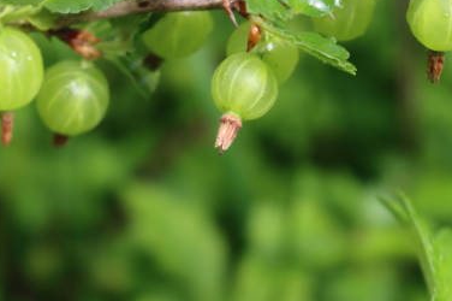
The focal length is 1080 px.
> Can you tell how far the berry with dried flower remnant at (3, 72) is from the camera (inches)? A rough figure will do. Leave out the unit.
7
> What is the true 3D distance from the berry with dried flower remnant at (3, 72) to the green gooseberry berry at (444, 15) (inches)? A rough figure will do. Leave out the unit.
3
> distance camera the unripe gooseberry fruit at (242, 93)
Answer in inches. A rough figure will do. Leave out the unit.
7
